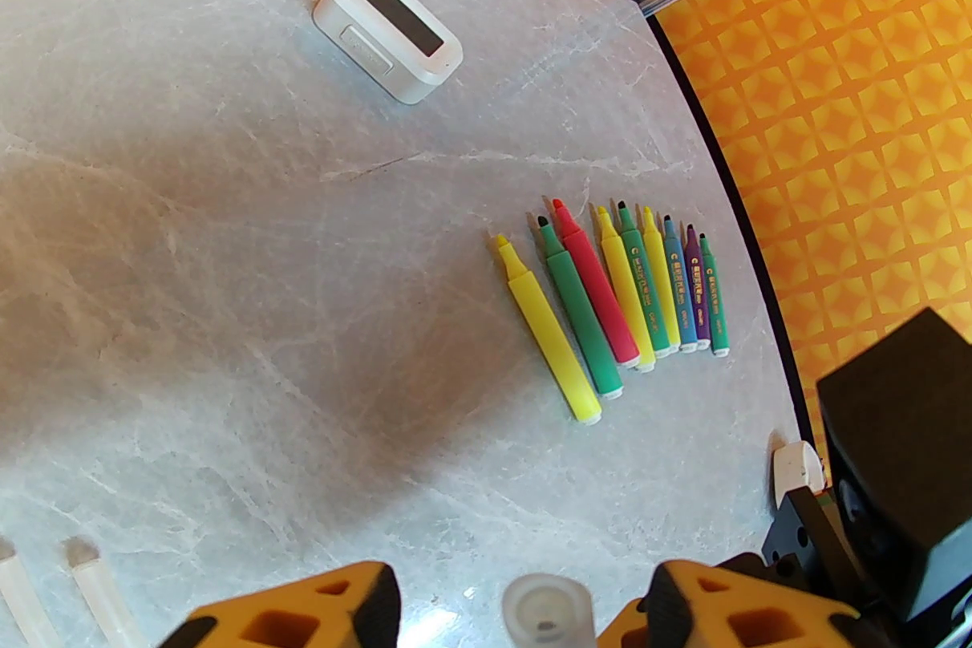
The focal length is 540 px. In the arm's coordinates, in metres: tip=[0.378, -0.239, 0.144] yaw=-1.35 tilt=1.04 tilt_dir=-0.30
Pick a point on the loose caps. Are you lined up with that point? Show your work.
Loose caps: pixel (100, 593)
Where the gripper would land, going straight down: (263, 523)
Gap right in the picture ~ -0.069 m
Gap up in the picture ~ -0.038 m
Picture right, in the arm's axes = (cos(yaw), sin(yaw)) = (cos(-1.35), sin(-1.35)) = (0.219, -0.976)
Picture up, in the arm's axes = (-sin(yaw), cos(yaw)) = (0.976, 0.219)
Move = gap right * picture right + gap up * picture up = -0.069 * (0.219, -0.976) + (-0.038) * (0.976, 0.219) = (-0.052, 0.059) m
New position = tip + move = (0.378, -0.239) + (-0.052, 0.059) = (0.326, -0.180) m
Length of the move = sqrt((-0.052)**2 + 0.059**2) = 0.079 m
Lined up (within 0.02 m)? 0.079 >= 0.02, so no
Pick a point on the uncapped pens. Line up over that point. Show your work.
Uncapped pens: pixel (624, 296)
Where the gripper would land, going straight down: (263, 523)
Gap right in the picture ~ 0.226 m
Gap up in the picture ~ 0.153 m
Picture right, in the arm's axes = (cos(yaw), sin(yaw)) = (cos(-1.35), sin(-1.35)) = (0.219, -0.976)
Picture up, in the arm's axes = (-sin(yaw), cos(yaw)) = (0.976, 0.219)
Move = gap right * picture right + gap up * picture up = 0.226 * (0.219, -0.976) + 0.153 * (0.976, 0.219) = (0.199, -0.187) m
New position = tip + move = (0.378, -0.239) + (0.199, -0.187) = (0.577, -0.426) m
Length of the move = sqrt(0.199**2 + (-0.187)**2) = 0.273 m
Already lined up (within 0.02 m)? 0.273 >= 0.02, so no
